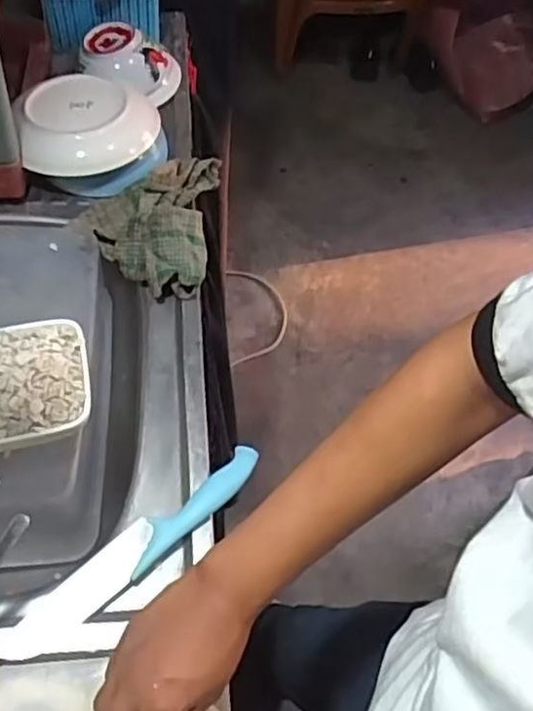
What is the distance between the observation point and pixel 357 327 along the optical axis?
1.867m

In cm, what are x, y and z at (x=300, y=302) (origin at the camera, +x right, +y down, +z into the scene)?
(9.7, -15.3, 191.0)

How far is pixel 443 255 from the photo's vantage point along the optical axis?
6.792ft

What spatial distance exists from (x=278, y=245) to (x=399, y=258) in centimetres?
37.2

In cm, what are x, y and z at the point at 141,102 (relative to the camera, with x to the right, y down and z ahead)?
(-16.9, -34.3, 87.7)

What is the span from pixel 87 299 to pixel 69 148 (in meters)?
0.222

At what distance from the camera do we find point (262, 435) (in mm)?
1588

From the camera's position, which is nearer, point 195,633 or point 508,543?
point 508,543

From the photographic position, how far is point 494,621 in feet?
1.165

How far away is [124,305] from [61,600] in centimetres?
37.2

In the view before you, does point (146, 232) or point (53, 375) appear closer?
point (53, 375)

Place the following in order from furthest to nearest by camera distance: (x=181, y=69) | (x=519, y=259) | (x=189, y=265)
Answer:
(x=519, y=259) > (x=181, y=69) > (x=189, y=265)

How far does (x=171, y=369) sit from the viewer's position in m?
0.700

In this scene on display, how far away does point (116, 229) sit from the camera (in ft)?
2.574

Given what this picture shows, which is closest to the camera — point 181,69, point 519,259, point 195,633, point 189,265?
point 195,633

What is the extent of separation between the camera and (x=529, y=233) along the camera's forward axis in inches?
85.81

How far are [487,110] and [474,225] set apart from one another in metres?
0.705

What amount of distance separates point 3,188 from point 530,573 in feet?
2.334

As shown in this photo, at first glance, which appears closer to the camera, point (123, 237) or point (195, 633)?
point (195, 633)

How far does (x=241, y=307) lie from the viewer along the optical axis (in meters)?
1.869

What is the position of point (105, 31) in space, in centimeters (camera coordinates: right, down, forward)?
(-23.6, -47.5, 94.1)

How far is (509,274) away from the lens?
200.3 cm

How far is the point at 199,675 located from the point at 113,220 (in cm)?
52.8
